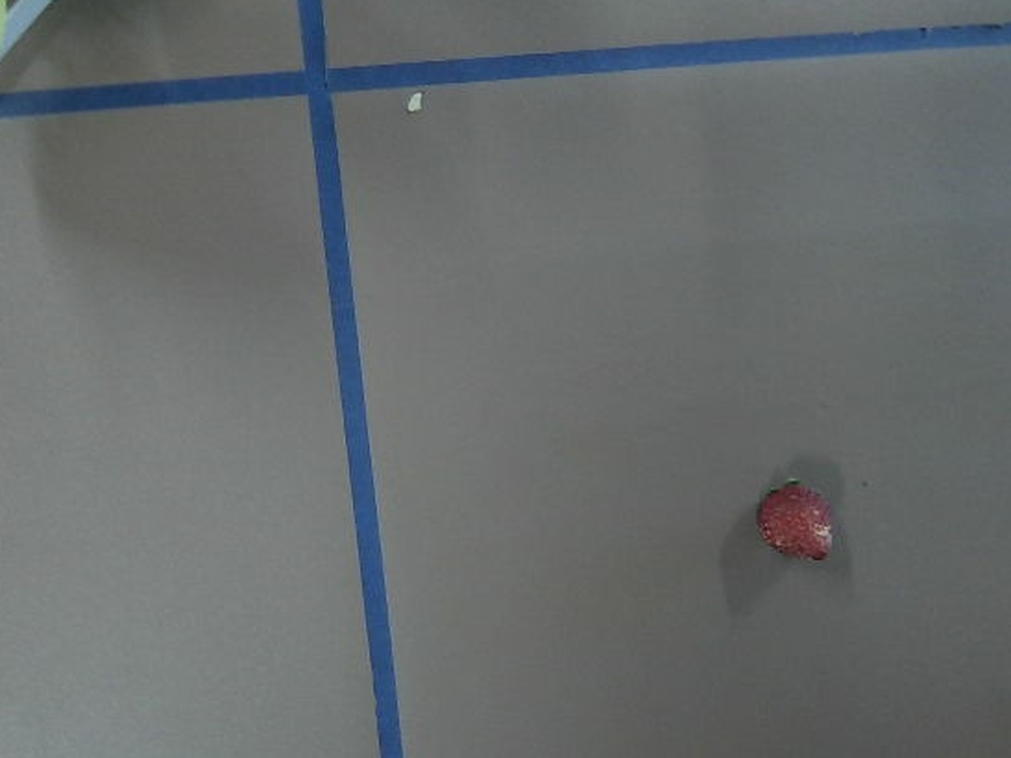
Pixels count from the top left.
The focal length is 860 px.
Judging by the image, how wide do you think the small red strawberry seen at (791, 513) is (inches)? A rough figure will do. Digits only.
1
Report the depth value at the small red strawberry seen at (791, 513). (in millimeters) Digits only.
358
